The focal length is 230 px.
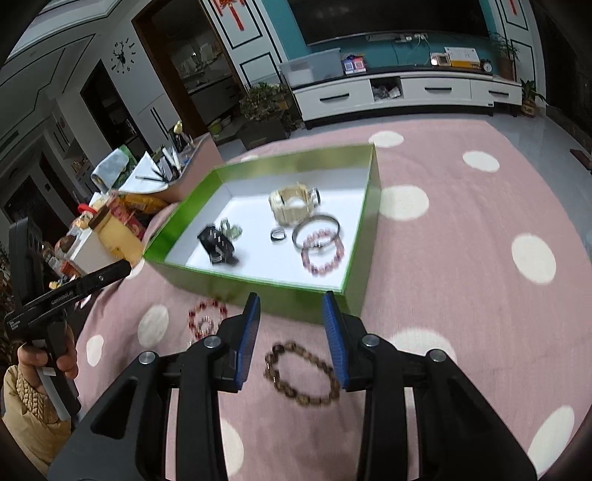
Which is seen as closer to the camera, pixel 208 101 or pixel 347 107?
pixel 347 107

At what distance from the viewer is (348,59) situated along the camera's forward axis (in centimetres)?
129.2

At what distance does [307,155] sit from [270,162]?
0.201 feet

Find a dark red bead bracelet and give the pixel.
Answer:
(205, 320)

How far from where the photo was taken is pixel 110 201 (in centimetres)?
40.1

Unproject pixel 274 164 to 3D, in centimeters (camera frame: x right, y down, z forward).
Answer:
(-2.7, -11.4, 32.9)

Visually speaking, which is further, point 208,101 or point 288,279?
point 208,101

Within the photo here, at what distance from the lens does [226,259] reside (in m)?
0.291

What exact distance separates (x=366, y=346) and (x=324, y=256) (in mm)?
177

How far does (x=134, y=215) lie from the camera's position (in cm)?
46.4

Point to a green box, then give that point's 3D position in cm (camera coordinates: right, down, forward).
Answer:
(281, 292), at (-0.8, 3.8, 16.4)

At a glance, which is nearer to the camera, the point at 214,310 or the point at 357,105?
the point at 214,310

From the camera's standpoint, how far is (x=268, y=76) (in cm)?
167.0

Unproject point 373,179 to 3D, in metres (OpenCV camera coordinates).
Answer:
(0.087, -0.065, 0.227)

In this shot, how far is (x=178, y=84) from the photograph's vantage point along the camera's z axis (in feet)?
6.488

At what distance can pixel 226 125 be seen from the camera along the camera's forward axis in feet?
10.216

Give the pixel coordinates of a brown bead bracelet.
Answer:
[302,374]

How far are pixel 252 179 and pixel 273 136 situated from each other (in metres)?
1.504

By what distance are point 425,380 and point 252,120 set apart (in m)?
2.093

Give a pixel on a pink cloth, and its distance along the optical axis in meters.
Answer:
(463, 259), 0.186 meters

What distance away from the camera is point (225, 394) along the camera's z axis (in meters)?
0.177
